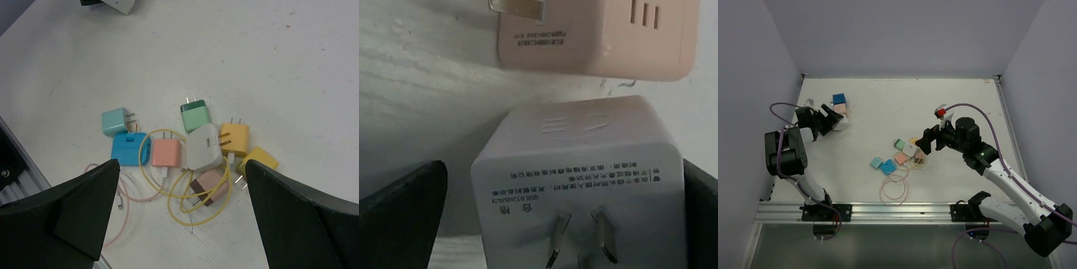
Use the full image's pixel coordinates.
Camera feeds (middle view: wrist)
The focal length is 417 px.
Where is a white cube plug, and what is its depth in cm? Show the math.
Location: (584, 212)
Edge pixels: (481, 223), (684, 206)
Span in the image = sqrt((684 - 481)^2 + (223 - 206)^2) = 204 px
Real span ≈ 5.4 cm
Depth = focal length * real span / span in the image = 417 * 5.4 / 204 = 11.0 cm
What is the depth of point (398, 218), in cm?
11.1
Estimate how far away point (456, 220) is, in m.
0.158
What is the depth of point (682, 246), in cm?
11.2
